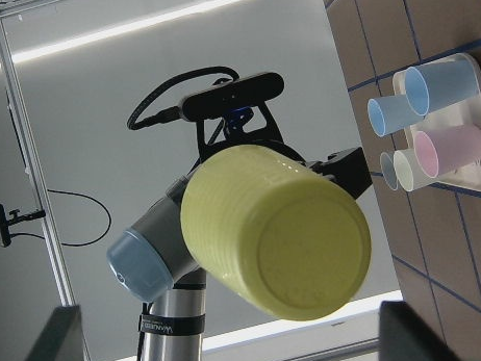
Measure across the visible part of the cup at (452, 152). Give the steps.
Real span ≈ 6.1 cm
Opposite edges: (444, 129), (458, 167)
Span in the image = √((458 - 444)² + (167 - 129)²) = 40 px
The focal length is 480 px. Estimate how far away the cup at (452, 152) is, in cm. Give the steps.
Distance from the camera = focal length × real span / span in the image = 480 × 6.1 / 40 = 73.2 cm
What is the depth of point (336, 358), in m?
1.46
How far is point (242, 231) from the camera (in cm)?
23.6
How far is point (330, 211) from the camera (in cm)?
23.6
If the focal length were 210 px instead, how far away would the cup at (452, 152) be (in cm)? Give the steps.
Distance from the camera = focal length × real span / span in the image = 210 × 6.1 / 40 = 32.0 cm
